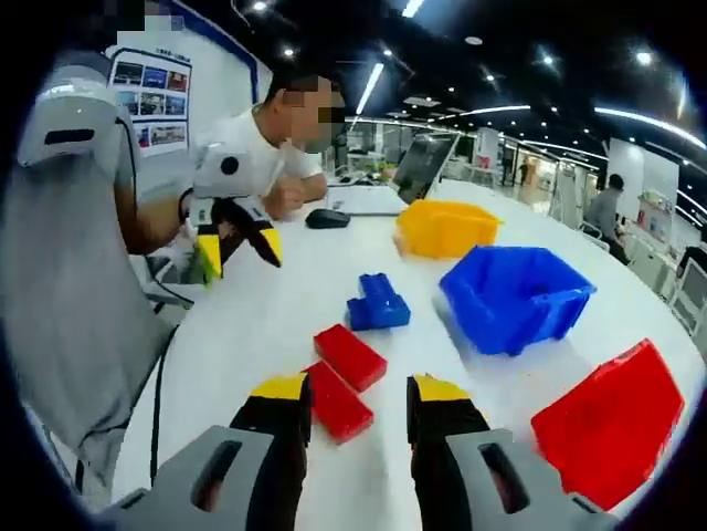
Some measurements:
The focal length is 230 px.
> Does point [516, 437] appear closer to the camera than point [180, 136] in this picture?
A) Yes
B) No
A
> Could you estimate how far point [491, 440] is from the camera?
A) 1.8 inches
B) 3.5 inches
A
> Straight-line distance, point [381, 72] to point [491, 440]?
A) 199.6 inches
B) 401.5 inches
A
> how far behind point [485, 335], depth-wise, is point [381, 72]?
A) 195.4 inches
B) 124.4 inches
B
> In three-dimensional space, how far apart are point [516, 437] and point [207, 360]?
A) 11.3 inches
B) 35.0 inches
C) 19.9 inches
A
